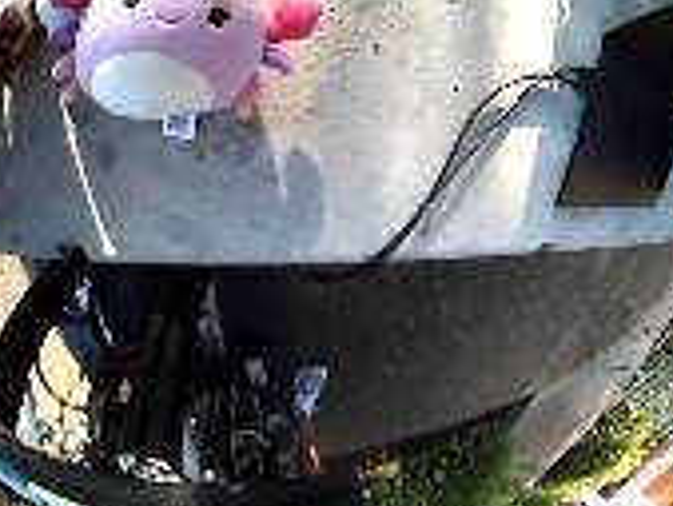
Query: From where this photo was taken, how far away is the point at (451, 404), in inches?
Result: around 58.2 in
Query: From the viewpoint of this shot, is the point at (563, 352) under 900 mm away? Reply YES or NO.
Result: NO
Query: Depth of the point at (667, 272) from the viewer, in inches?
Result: around 59.3 in
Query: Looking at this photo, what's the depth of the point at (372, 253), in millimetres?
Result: around 323 mm
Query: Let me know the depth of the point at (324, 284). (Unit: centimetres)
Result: around 94.9 cm
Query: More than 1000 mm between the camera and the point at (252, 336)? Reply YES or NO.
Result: NO
